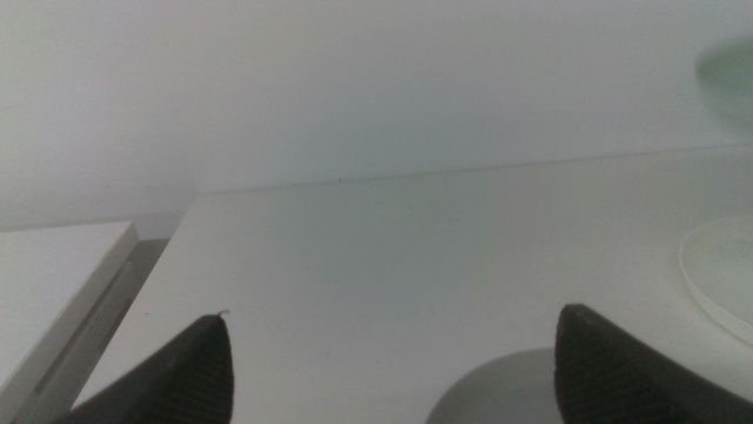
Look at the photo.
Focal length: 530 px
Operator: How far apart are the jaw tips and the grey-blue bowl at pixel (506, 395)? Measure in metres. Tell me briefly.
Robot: 0.246 m from the fingertips.
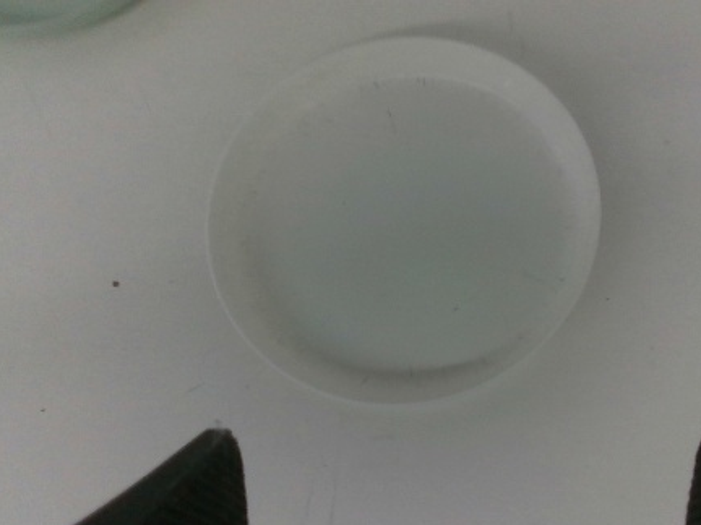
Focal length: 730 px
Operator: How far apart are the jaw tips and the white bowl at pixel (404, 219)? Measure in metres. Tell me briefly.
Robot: 0.261 m from the fingertips.
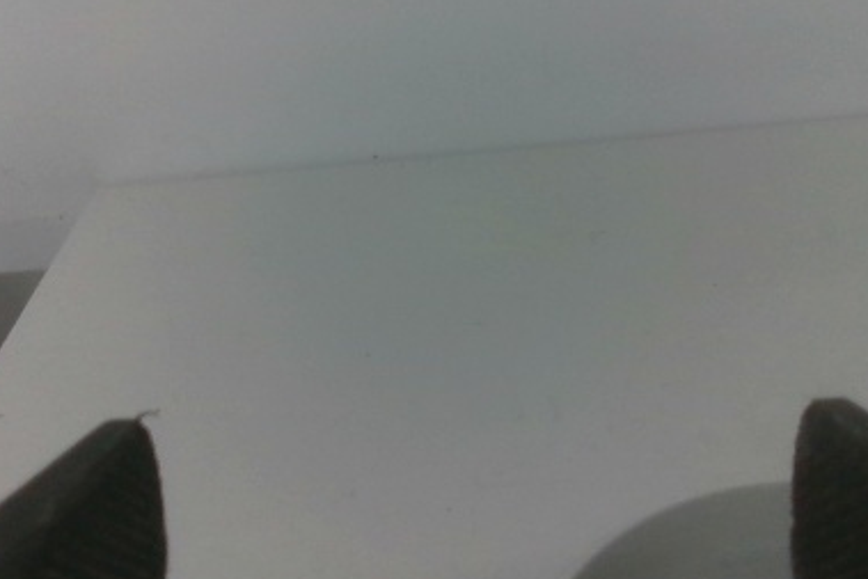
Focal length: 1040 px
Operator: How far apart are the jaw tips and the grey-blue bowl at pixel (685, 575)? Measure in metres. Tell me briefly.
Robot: 0.245 m from the fingertips.
